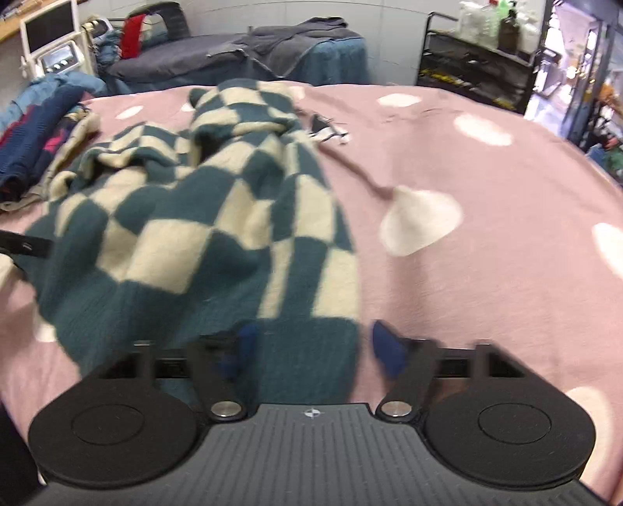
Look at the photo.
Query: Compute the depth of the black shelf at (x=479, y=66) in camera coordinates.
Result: Roughly 23.3 inches.
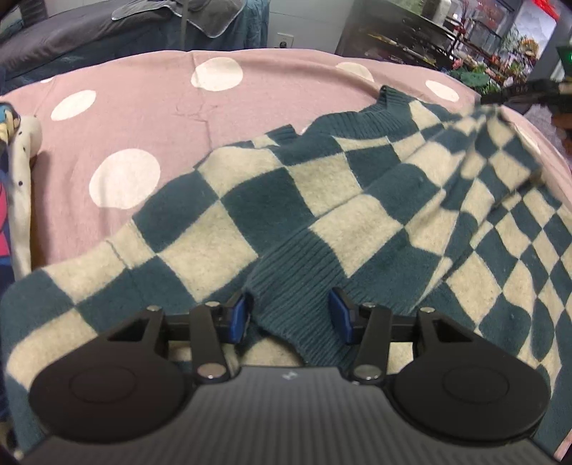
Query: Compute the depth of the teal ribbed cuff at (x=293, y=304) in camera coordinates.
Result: Roughly 5.3 inches.
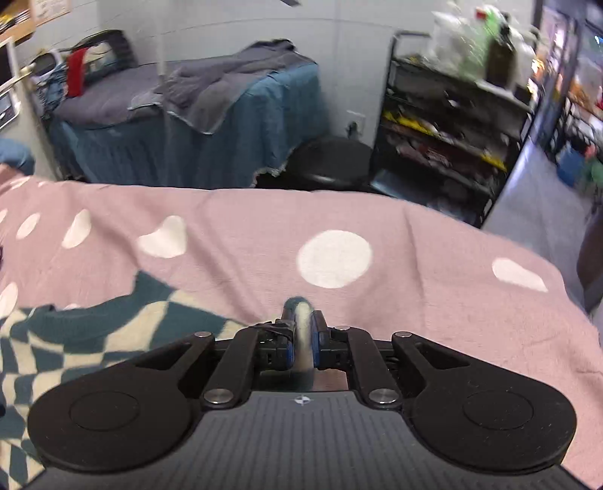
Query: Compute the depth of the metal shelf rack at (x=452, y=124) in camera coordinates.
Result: Roughly 19.9 inches.
